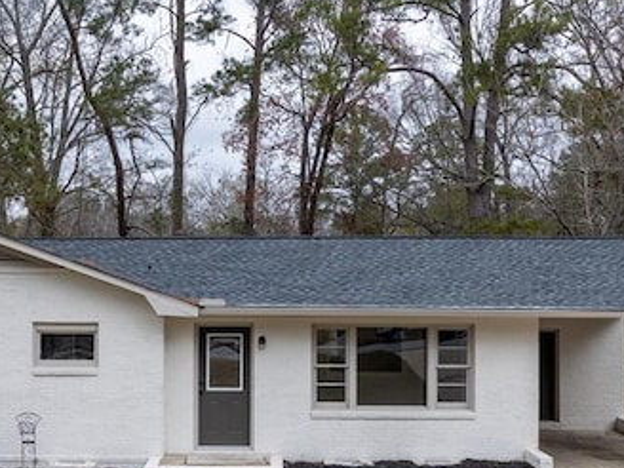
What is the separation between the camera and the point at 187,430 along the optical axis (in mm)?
11903

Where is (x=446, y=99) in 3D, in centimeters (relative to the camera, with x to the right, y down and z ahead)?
(451, -453, 2846)

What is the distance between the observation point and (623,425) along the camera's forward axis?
16062 mm

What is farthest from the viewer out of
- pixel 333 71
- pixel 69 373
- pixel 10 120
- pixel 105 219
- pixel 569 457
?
pixel 105 219

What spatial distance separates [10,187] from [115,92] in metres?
6.87

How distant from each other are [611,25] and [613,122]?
278 centimetres

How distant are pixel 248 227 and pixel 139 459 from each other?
16313 mm

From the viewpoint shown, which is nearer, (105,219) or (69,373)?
(69,373)

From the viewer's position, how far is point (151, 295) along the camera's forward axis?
36.2ft

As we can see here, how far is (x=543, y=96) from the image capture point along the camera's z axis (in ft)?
80.4

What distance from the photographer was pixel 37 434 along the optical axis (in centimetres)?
1113

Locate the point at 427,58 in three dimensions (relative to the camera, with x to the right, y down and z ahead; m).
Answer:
(3.53, -5.44, 26.03)

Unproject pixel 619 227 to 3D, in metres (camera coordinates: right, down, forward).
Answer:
(9.51, -0.15, 26.20)

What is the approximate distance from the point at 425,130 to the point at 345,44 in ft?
18.6

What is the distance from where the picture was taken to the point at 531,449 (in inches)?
472

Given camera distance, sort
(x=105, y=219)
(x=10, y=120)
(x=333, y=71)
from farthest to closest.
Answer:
(x=105, y=219) > (x=333, y=71) > (x=10, y=120)

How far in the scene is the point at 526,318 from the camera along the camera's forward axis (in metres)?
12.3

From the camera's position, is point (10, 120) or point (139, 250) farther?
point (10, 120)

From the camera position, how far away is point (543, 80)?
24.1 m

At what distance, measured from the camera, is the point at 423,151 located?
28.7 m

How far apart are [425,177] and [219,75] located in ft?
26.0

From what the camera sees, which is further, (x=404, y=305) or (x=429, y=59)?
(x=429, y=59)

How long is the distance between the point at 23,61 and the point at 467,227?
15.9 metres
